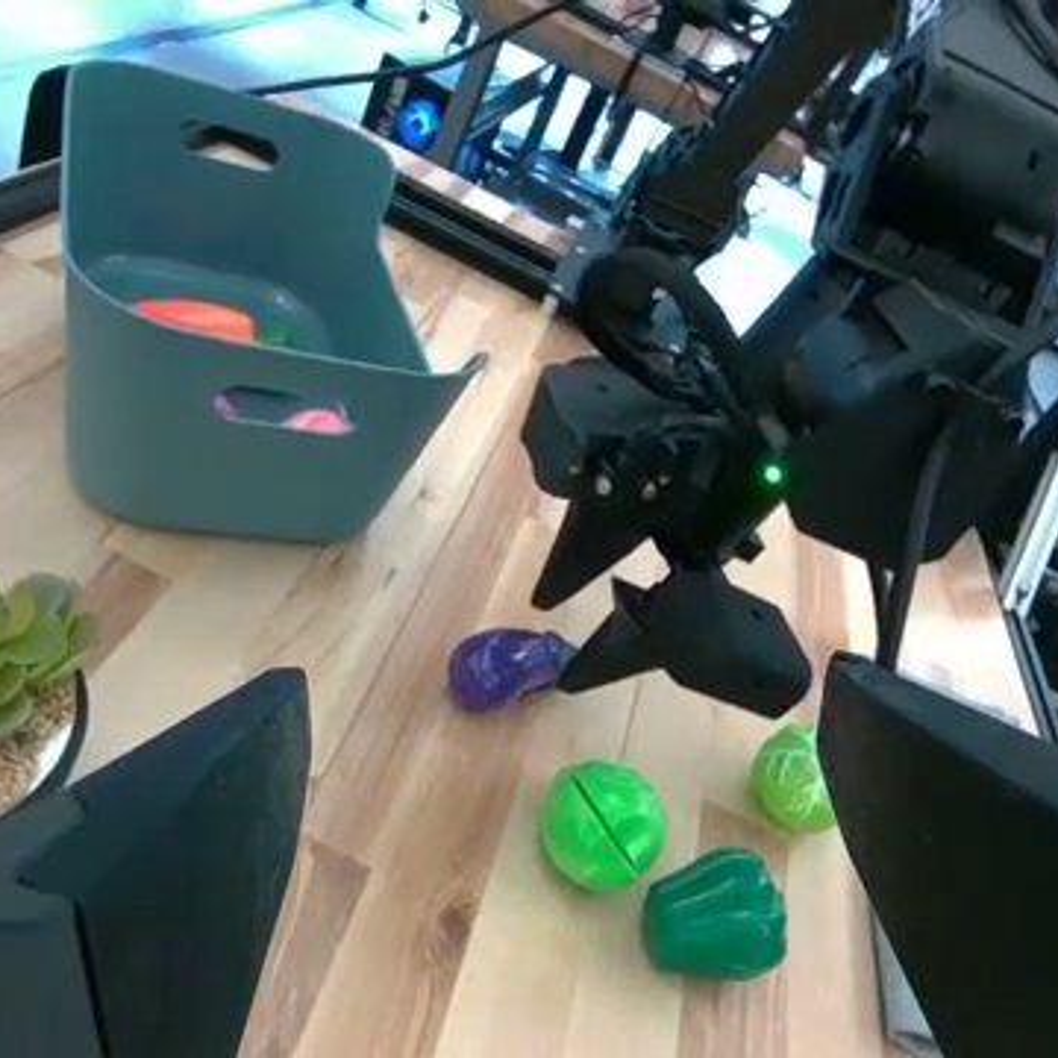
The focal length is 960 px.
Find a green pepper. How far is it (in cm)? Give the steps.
Location: (712, 912)
Endpoints: (645, 913), (786, 913)
Span in the image = 786 - 645 = 141 px
Real span ≈ 5.4 cm
Distance from the camera = focal length * real span / span in the image = 960 * 5.4 / 141 = 36.8 cm
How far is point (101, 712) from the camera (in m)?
0.365
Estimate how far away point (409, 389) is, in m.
0.406
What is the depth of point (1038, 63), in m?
0.329
